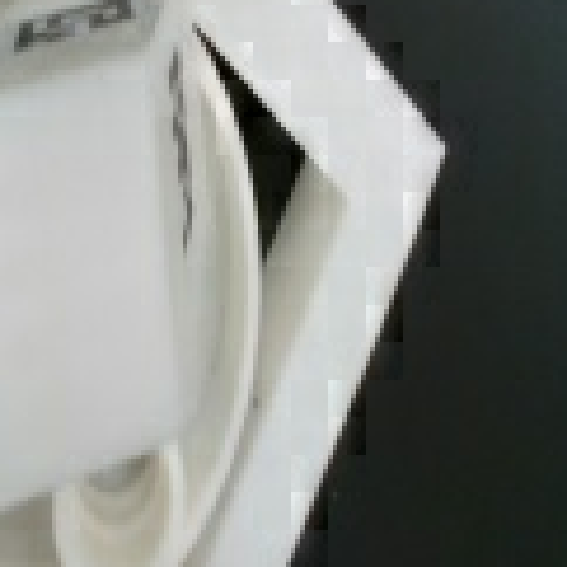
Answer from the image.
How far does the central leg at pixel (44, 269) sit from the point at (316, 133) (cm)? Reply in plain English. -> That's roughly 9.0 cm.
So how far is the point at (278, 292) from the point at (461, 325) (cm)? Reply in plain English. -> 7.0 cm
How much extra depth does the point at (456, 358) have over the point at (278, 292) (cm)? Reply in plain English. -> 4.0 cm, approximately.
Is the point at (461, 325) at a shallower depth than the central leg at pixel (44, 269)? True or false? -> false
What is the true 3D distance from the point at (494, 185) to the point at (241, 424) (cm)? Reply in plain English. -> Around 9.7 cm, point to point.
